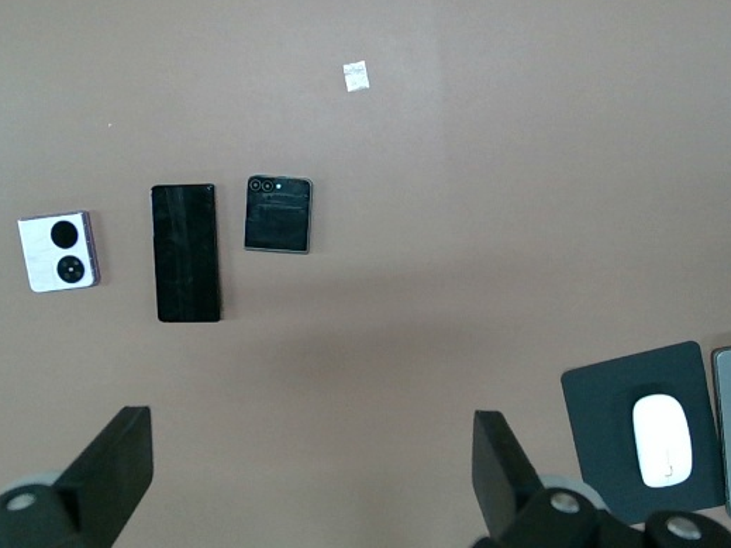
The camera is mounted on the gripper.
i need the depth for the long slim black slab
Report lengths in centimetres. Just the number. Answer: 61.7
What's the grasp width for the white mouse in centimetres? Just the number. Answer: 6.1
